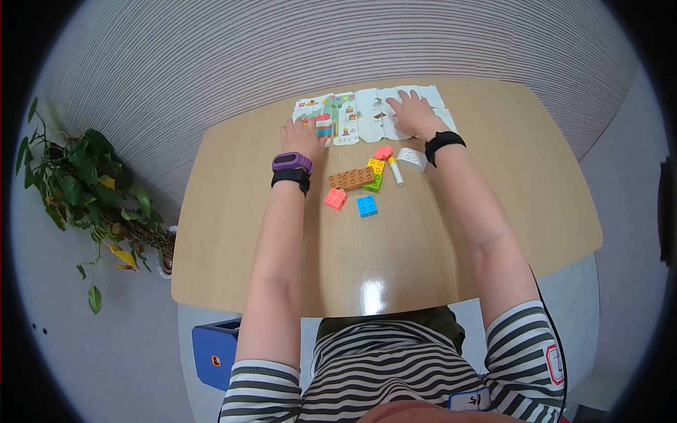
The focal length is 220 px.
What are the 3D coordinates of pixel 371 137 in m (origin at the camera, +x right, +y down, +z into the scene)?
(0.066, -0.169, 0.466)

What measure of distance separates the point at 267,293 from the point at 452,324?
37.8 centimetres

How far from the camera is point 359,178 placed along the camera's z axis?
398 mm

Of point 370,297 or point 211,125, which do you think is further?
point 211,125

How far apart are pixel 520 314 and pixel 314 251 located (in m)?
0.342

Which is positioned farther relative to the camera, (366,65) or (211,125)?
(211,125)

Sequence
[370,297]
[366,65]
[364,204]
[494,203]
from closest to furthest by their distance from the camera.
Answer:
[494,203], [370,297], [364,204], [366,65]

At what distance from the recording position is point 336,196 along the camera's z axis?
15.98 inches

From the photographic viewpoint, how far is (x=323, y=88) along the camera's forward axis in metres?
0.563

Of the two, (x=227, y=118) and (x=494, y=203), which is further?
(x=227, y=118)

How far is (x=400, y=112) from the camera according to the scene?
36.2 centimetres

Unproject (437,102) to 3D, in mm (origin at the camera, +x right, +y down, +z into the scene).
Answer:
(244, -285, 470)

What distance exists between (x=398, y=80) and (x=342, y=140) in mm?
283

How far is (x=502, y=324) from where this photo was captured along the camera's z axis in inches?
6.05

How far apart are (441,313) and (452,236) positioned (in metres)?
0.180

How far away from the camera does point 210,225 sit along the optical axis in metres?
0.467

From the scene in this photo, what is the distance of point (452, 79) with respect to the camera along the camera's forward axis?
0.495 meters

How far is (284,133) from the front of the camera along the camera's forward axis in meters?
0.410

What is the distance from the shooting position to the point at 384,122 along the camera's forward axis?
0.476m

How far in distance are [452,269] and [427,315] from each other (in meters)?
0.128

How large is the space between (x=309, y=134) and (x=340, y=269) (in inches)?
10.21

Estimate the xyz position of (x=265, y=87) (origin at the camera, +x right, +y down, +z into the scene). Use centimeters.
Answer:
(-23.1, -37.6, 54.5)

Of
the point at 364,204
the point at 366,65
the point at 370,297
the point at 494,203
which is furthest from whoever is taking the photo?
the point at 366,65
